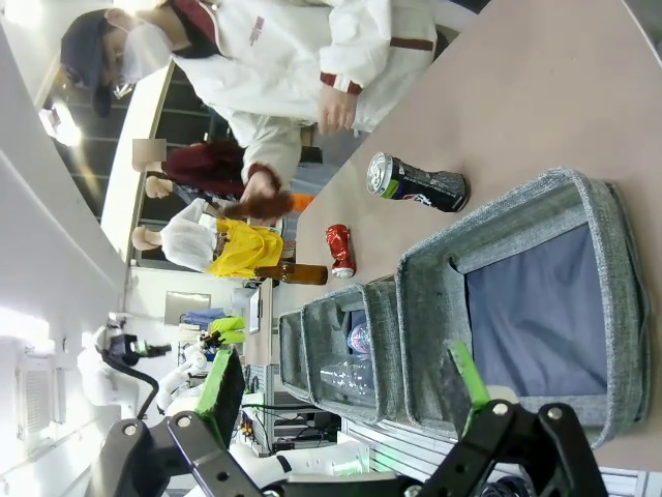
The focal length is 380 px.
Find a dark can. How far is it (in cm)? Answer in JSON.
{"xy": [394, 180], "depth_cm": 44.8}
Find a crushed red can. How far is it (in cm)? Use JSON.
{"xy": [343, 268], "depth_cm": 82.6}
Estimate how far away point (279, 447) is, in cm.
220.0
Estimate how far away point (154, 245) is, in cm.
252.2
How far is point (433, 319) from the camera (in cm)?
48.1
